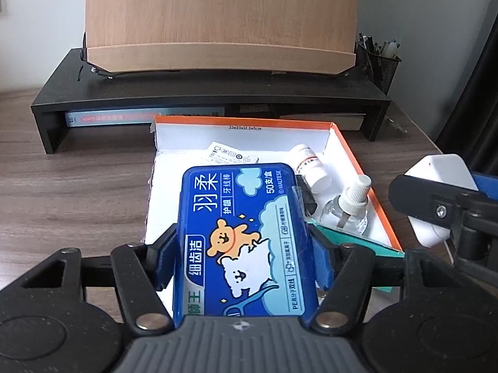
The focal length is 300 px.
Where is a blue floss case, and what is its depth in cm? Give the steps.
Position in the image: (245, 257)
Edge pixels: (180, 246), (310, 241)
Apparent size = sqrt((310 - 180)^2 + (246 - 241)^2) = 130 px
Physical size ≈ 5.4 cm
Depth = focal length * physical size / apparent size = 300 * 5.4 / 130 = 12.5 cm
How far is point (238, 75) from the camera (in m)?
0.396
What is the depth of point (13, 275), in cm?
21.6
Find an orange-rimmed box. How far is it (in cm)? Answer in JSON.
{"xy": [182, 139], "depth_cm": 37.0}
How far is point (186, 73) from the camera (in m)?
0.385
